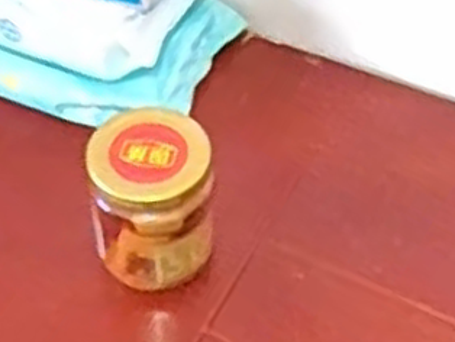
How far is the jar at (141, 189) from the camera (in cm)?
55.6
